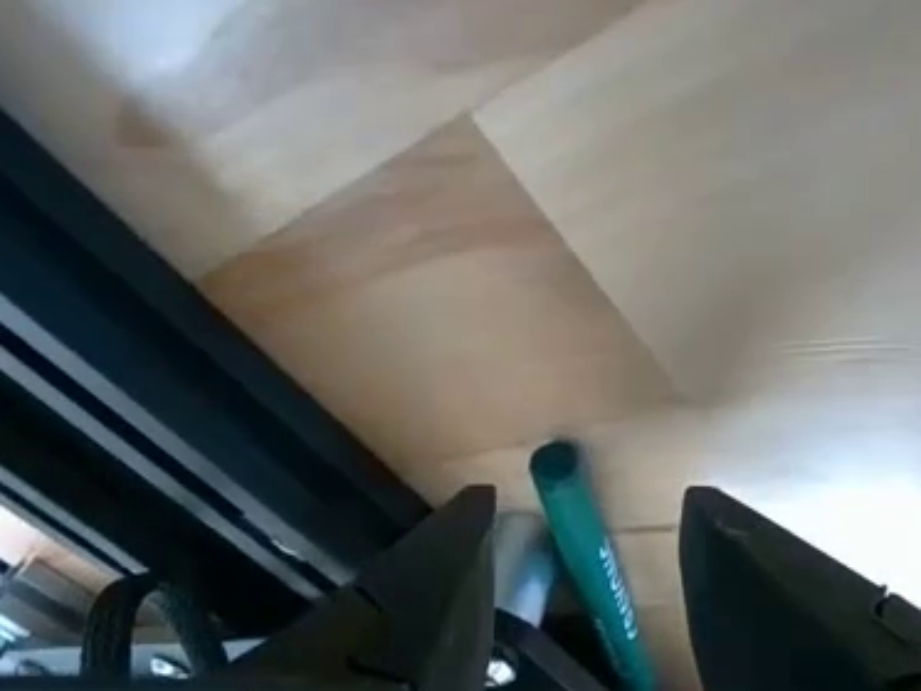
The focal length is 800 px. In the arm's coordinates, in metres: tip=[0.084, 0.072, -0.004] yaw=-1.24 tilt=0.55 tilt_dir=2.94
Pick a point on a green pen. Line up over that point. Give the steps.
Green pen: at (588, 583)
Where the gripper would land: (608, 484)
Gap right in the image ≈ -0.001 m
Gap up in the image ≈ -0.022 m
Image right, in the arm's axes = (cos(yaw), sin(yaw)) = (cos(-1.24), sin(-1.24)) = (0.325, -0.946)
Image up, in the arm's axes = (-sin(yaw), cos(yaw)) = (0.946, 0.325)
Move = gap right × image right + gap up × image up = -0.001 × (0.325, -0.946) + (-0.022) × (0.946, 0.325) = (-0.021, -0.006) m
New position = tip + move = (0.084, 0.072) + (-0.021, -0.006) = (0.063, 0.066) m
Length of the move = √((-0.021)² + (-0.006)²) = 0.022 m
Lined up before the move (within 0.02 m)? 0.022 ≥ 0.02, so no
